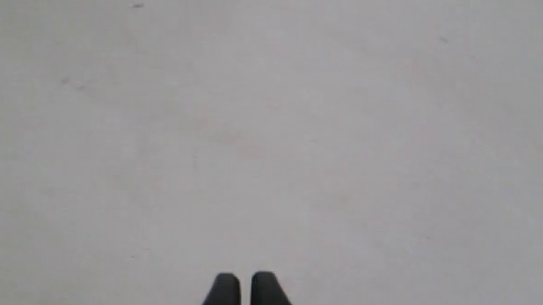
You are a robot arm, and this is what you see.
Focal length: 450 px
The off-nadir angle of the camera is 4 degrees.
